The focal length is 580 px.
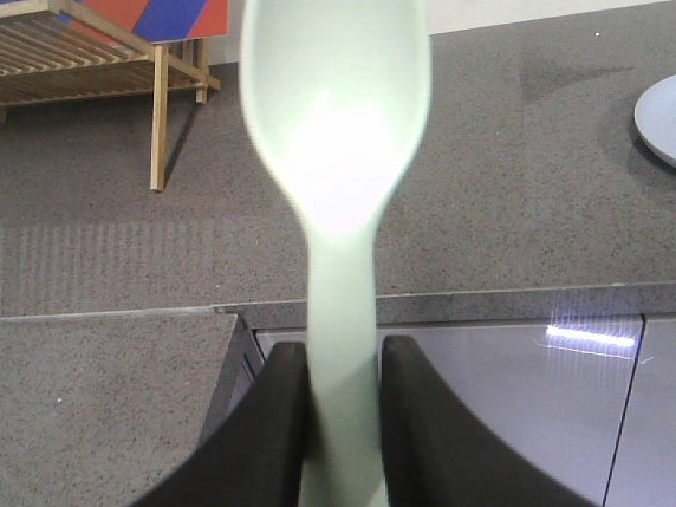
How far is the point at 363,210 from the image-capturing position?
0.124 metres

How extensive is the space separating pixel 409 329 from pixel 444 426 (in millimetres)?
528

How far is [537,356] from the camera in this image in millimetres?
622

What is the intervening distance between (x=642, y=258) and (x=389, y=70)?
498 millimetres

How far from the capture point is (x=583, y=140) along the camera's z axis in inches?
27.37

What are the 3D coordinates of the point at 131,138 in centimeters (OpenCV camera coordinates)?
(-32.5, -18.1, 91.8)

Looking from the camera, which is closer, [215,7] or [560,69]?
[215,7]

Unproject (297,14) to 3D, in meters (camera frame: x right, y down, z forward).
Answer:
(-0.009, -0.054, 0.131)

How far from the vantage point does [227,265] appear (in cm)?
65.5

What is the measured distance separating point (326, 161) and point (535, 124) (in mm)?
676

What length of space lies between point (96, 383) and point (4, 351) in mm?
135

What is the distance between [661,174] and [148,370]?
567 millimetres

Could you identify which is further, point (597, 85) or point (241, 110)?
point (241, 110)

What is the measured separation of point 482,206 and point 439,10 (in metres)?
0.482

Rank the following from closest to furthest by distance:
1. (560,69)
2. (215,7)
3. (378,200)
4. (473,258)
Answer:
(378,200), (473,258), (215,7), (560,69)

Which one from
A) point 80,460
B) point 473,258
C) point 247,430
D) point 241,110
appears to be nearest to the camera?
point 247,430

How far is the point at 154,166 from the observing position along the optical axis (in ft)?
2.563

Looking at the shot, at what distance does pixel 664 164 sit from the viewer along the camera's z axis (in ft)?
2.077

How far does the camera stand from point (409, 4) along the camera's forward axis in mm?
131

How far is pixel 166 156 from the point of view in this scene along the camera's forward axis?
0.857 meters

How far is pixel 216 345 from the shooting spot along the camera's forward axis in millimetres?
574

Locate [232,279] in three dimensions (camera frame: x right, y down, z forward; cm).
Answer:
(-11.5, 2.8, 63.4)

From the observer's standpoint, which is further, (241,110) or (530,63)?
(241,110)
